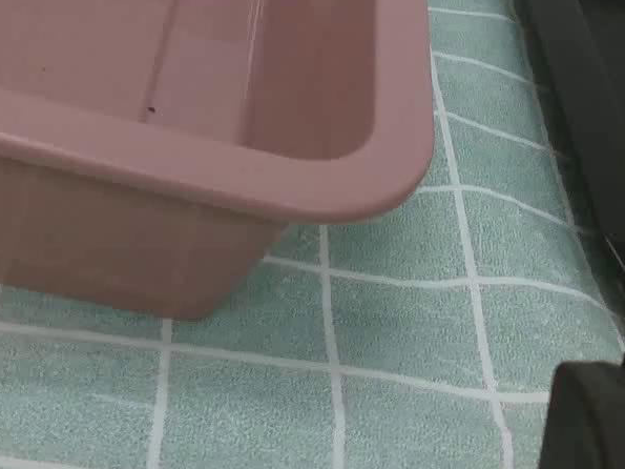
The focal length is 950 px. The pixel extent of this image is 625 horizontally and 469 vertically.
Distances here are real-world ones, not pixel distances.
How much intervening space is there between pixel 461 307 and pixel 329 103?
8.5cm

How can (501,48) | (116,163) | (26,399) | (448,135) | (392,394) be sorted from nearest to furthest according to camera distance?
1. (116,163)
2. (26,399)
3. (392,394)
4. (448,135)
5. (501,48)

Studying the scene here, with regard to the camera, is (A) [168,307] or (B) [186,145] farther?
(A) [168,307]

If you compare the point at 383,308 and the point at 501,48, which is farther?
the point at 501,48

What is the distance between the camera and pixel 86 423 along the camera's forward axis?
0.762ft

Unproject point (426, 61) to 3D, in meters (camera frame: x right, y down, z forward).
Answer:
(0.027, -0.042, 0.228)

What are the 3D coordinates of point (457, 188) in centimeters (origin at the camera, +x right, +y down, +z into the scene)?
(5.0, -1.6, 33.1)

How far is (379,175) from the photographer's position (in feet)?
0.64

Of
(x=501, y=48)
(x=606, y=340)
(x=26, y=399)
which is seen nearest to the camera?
(x=26, y=399)

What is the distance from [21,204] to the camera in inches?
8.24

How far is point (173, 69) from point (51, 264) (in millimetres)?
116

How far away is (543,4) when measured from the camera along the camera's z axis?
382 mm

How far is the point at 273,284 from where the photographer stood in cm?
27.9

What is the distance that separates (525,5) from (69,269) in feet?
0.75

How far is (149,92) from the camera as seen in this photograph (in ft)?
1.04

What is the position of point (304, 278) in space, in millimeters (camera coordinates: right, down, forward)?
(-3, 13, 284)

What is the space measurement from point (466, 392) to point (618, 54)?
0.21 m

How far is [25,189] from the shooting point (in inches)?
7.96

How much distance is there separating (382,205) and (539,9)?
0.22 m

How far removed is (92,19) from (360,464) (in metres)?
0.18

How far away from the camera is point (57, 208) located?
0.684 feet

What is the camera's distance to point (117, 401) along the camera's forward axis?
0.24m
